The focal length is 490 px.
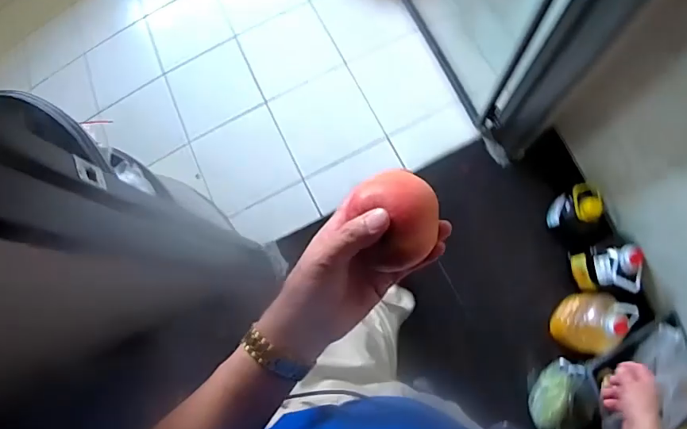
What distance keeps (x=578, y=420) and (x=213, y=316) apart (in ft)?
3.528

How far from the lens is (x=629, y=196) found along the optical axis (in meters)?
1.161

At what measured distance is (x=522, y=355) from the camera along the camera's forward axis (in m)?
1.447

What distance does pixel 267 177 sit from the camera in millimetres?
1583

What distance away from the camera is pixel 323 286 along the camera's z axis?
390 mm

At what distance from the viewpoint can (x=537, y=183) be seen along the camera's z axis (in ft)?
4.988

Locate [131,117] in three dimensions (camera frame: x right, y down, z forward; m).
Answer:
(-0.803, -0.347, 1.692)

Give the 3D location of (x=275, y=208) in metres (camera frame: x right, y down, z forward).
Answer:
(-0.218, -0.019, 1.573)

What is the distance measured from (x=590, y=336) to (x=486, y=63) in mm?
905

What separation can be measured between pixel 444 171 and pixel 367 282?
4.063ft

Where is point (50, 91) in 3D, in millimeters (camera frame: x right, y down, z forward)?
(-1207, -464, 1692)

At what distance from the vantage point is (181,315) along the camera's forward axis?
97.4 cm

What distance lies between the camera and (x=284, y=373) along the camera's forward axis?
407 millimetres

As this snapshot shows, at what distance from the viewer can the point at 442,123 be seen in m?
1.557

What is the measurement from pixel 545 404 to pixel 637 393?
0.792m

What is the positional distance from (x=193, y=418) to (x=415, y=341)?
1.268 metres

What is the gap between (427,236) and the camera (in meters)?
0.394
